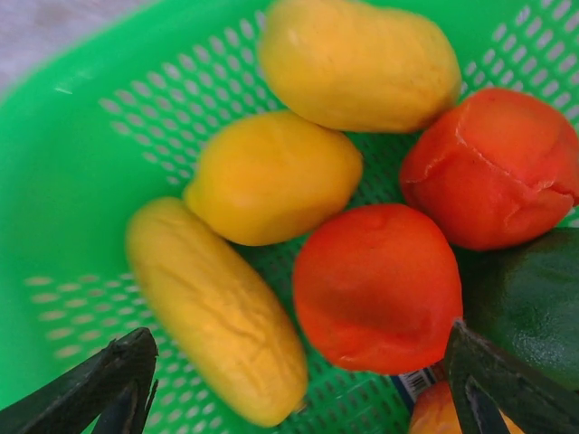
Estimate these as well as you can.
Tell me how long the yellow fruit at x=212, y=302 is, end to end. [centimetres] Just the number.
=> 12.0
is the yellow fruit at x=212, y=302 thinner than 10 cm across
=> Yes.
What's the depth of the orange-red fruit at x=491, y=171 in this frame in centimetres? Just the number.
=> 14.1
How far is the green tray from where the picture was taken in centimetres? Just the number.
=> 15.1
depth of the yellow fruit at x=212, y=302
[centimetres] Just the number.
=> 15.2
